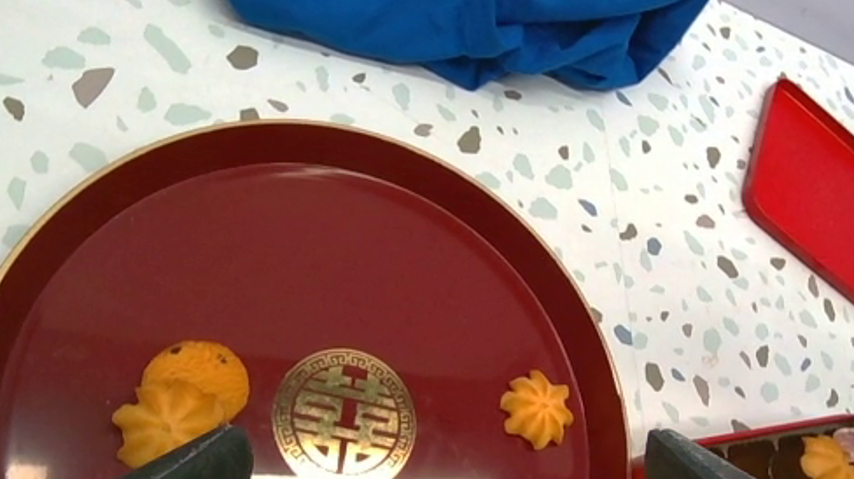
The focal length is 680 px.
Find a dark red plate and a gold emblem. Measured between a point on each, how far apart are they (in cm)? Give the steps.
Dark red plate: at (326, 250), depth ≈ 35.2 cm
Gold emblem: at (342, 415), depth ≈ 32.5 cm
Offset in the image plane ≈ 8.3 cm
Depth offset = 35.2 − 32.5 = 2.7 cm
Total distance = √(offset in the image plane² + depth offset²) = √(8.3² + 2.7²) = 8.7 cm
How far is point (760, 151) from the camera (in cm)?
56.7
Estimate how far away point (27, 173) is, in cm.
29.9
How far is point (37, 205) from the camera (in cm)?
29.7
